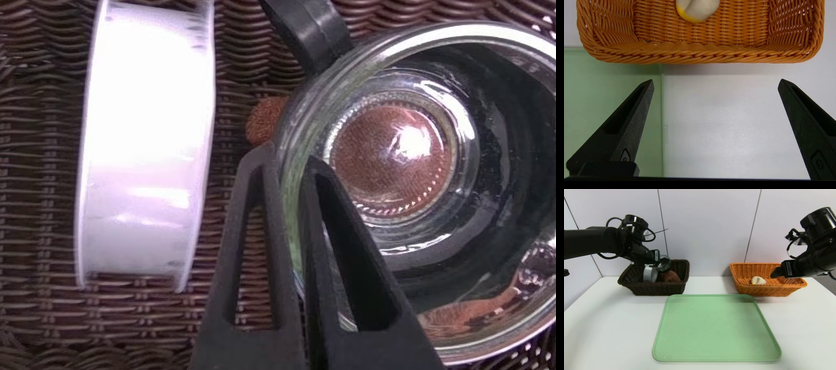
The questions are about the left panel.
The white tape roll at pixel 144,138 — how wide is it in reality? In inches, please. Around 1.5 inches across.
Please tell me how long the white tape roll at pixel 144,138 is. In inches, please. around 3.5 inches
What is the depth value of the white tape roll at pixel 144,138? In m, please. Approximately 0.162 meters.
